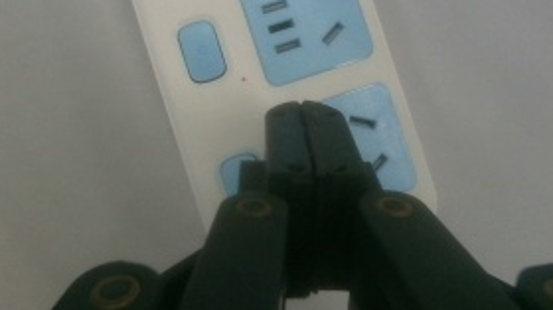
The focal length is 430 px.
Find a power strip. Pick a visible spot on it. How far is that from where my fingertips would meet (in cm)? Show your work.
Where the fingertips would meet: pixel (295, 133), depth ≈ 11.2 cm
Power strip: pixel (261, 26), depth ≈ 13.0 cm
Forward = object depth - fingertip depth = 13.0 - 11.2 = 1.8 cm
Right of the fingertips ≈ -0.9 cm
Down from the fingertips ≈ -3.1 cm
Distance = √(forward² + right² + down²) = √(1.8² + (-0.9)² + (-3.1)²) = 3.7 cm
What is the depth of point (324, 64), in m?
0.130
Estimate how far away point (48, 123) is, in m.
0.156
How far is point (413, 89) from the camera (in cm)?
16.1
